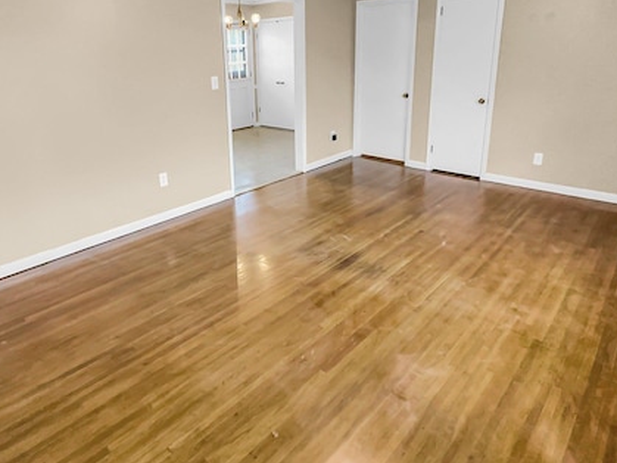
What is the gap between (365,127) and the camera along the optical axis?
24.0 ft

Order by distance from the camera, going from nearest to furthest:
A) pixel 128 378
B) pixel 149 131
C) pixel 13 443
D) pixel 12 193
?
pixel 13 443
pixel 128 378
pixel 12 193
pixel 149 131

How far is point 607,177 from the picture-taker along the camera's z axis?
5363mm

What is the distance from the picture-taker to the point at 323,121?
682 centimetres

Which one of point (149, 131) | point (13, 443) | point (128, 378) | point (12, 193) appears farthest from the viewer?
point (149, 131)

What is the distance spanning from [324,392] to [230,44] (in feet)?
29.3

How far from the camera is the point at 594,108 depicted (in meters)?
5.30

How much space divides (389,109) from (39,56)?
4.58 m

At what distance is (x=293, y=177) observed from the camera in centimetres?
644

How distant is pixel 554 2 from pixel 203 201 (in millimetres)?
4020

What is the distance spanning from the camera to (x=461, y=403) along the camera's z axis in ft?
7.70

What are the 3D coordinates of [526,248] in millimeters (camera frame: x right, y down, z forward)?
(1772, 158, 4237)

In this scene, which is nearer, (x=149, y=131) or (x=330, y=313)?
(x=330, y=313)

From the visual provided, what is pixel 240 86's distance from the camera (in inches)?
399

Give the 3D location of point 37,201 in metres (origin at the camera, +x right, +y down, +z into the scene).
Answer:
(-2.20, -0.24, 3.79)

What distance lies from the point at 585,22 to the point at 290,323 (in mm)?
4337

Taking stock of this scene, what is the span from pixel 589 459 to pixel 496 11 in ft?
16.3

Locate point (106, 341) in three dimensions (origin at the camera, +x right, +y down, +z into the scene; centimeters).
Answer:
(-122, 66, 280)

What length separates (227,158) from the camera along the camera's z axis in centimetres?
544

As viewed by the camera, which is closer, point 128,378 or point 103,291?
point 128,378

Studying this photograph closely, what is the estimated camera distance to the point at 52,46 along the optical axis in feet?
12.2

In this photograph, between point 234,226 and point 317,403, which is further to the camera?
point 234,226

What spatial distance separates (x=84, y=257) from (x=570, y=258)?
396 centimetres
